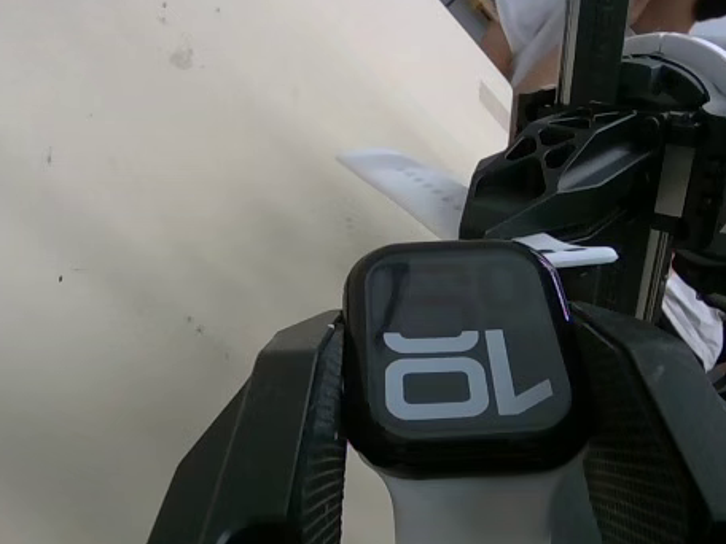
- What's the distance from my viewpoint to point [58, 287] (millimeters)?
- I'd say 170 millimeters.
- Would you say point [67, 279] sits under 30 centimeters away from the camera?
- yes
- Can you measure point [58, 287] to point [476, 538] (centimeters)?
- 13.1 centimeters or so.
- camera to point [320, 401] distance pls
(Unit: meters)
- It's 0.074 meters away.
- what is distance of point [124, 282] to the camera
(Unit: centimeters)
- 18.5 centimeters or so.
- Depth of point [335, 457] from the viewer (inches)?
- I'd estimate 3.2 inches.
